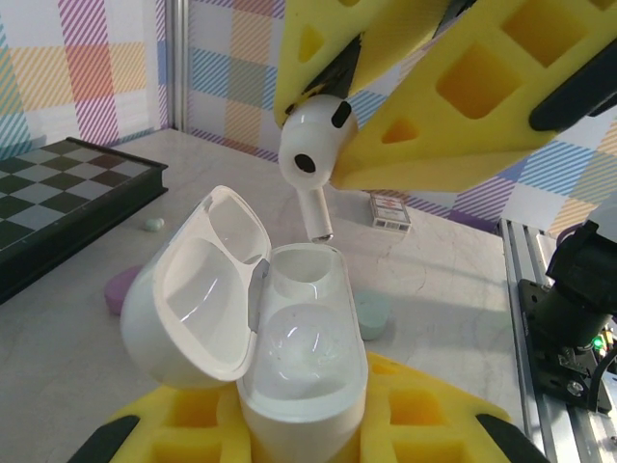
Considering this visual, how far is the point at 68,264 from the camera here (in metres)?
0.419

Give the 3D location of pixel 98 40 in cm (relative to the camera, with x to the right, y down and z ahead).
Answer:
(-35.0, -33.1, 64.3)

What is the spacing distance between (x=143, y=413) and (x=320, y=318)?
34 mm

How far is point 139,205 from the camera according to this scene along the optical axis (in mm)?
534

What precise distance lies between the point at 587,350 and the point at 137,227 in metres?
0.569

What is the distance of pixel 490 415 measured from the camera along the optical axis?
6.1 centimetres

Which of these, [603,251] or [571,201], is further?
[571,201]

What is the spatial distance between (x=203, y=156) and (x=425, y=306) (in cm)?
49.4

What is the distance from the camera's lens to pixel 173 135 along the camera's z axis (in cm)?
79.7

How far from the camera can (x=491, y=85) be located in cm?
6.7

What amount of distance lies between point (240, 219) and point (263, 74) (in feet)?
2.497

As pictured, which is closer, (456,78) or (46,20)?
(456,78)

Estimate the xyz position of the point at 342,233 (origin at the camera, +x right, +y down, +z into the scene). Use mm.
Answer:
(60, 2, 577)

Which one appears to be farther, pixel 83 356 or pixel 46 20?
pixel 46 20

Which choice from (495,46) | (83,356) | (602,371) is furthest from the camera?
(602,371)

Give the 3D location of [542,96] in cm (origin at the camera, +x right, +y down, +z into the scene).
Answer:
(3.9, -2.2, 6.1)

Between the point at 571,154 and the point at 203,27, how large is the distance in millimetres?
738

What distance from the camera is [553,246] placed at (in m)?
0.655

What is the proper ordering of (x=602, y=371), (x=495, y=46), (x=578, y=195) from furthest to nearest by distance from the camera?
(x=578, y=195) > (x=602, y=371) > (x=495, y=46)

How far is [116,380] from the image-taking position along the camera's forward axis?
31.5 centimetres

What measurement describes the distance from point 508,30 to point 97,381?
358 millimetres

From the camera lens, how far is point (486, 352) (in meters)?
0.415

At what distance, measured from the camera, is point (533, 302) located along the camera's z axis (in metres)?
0.495
